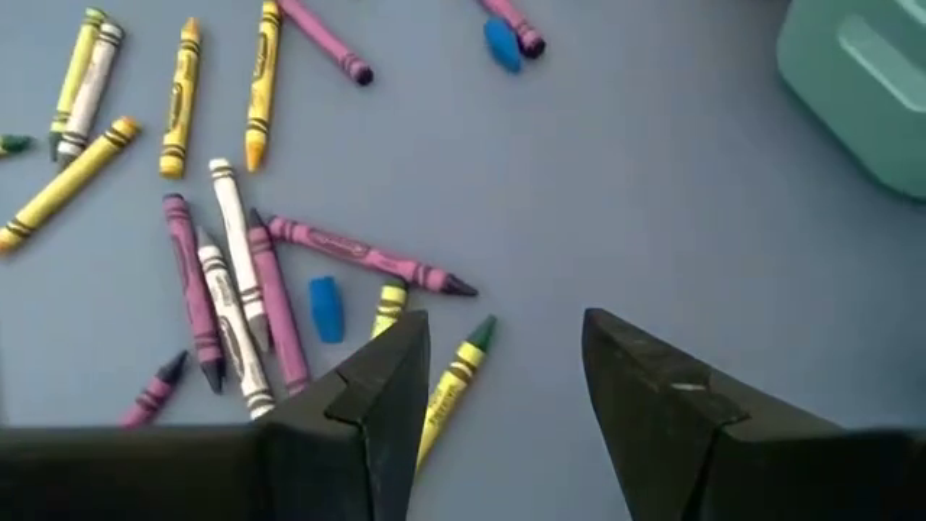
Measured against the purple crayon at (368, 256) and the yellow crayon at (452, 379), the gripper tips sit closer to the yellow crayon.
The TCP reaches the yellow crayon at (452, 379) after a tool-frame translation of 0.014 m to the left, 0.042 m down and 0.044 m forward.
